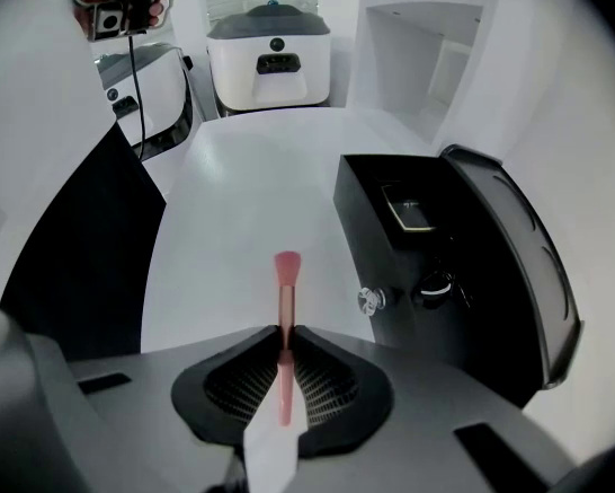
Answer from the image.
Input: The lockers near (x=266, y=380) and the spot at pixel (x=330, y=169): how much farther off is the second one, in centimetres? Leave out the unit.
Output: not in view
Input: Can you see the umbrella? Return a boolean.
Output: false
